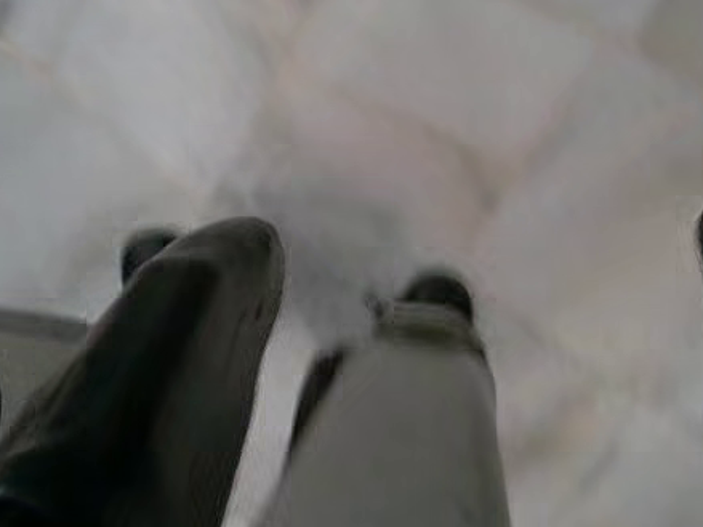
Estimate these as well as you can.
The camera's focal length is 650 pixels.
depth from camera for the surface at (x=572, y=455)
In cm, please. Reply in plain English.
About 63.1 centimetres from the camera.

Estimate the camera's range to the surface at (x=357, y=116). In cm, please. Reply in plain English.
I'd estimate 62.9 centimetres.

what is distance of the surface at (x=510, y=303) to the camera
In cm, please. Reply in plain English.
The surface at (x=510, y=303) sits about 62.5 centimetres away.

Looking at this photo, what's the depth of the surface at (x=346, y=47)? In cm, please. Reply in plain English.
Depth: 62.5 centimetres.

Depth reading at the surface at (x=380, y=85)? In cm, please. Reply in plain English.
Depth: 62.4 centimetres.

In the actual world, the surface at (x=577, y=514) is how far from the surface at (x=572, y=455)? In cm, please. Reply in plain English.
Around 5.9 centimetres.

